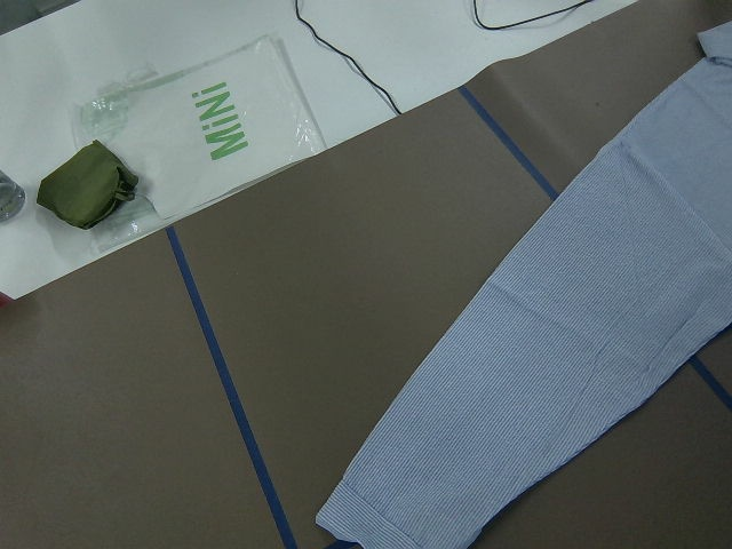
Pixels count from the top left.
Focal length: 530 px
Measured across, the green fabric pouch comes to 12 centimetres.
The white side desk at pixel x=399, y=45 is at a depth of 87 centimetres.
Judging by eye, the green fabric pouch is 76 centimetres from the camera.
